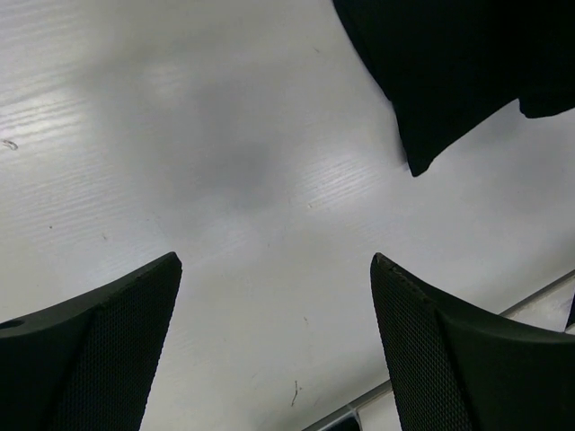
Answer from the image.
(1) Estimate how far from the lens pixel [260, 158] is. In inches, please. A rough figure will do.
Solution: Around 11 in.
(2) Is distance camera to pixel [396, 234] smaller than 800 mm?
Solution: Yes.
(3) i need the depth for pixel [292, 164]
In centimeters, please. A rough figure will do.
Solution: Around 29 cm.
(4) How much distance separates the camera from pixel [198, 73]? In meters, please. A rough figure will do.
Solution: Around 0.24 m.
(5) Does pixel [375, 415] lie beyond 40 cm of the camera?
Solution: Yes.
